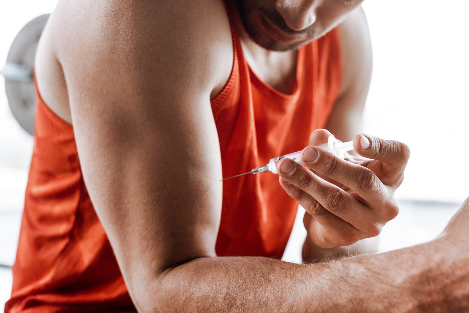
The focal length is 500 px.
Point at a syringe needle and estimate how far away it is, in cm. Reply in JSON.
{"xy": [234, 176], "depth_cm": 49.8}
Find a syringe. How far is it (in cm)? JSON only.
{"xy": [296, 156], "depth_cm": 50.3}
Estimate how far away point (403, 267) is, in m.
0.388
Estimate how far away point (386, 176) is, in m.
0.475
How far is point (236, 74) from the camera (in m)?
0.542
